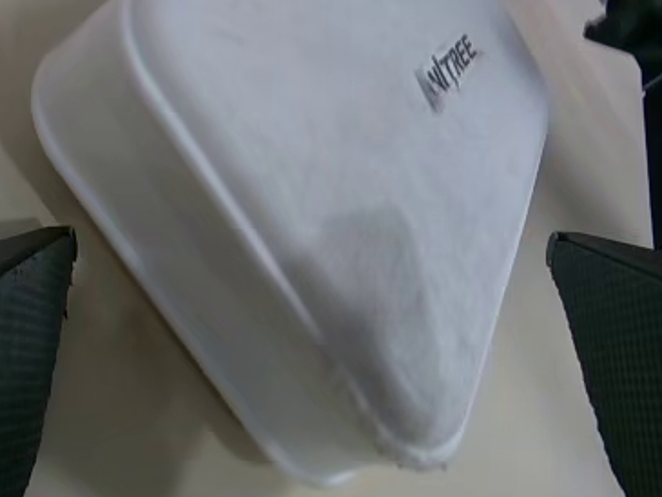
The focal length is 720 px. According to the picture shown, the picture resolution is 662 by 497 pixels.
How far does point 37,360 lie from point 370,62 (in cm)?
7.9

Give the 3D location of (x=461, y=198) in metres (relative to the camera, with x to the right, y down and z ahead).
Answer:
(0.024, -0.009, 0.137)

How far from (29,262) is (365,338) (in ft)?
0.141

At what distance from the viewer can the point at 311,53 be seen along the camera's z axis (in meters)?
0.114

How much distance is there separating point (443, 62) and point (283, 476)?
0.304 feet

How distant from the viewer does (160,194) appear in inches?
3.73

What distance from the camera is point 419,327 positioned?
0.347 ft

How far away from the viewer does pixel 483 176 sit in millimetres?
151

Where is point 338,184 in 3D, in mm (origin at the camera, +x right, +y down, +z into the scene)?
(1, -9, 105)

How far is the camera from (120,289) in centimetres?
11.3

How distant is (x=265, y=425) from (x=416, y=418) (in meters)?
0.025

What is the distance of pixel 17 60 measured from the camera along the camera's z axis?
112 mm

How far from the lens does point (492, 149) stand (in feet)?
0.528

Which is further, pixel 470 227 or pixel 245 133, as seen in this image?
pixel 470 227

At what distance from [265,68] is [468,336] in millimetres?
53

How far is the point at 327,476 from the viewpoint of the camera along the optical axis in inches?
4.34

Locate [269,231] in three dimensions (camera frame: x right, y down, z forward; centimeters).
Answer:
(-0.8, -0.2, 9.1)

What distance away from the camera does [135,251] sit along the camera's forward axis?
0.102 meters

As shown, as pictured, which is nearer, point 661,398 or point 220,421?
point 661,398

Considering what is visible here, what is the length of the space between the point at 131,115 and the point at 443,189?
64 millimetres

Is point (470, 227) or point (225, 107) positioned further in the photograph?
point (470, 227)
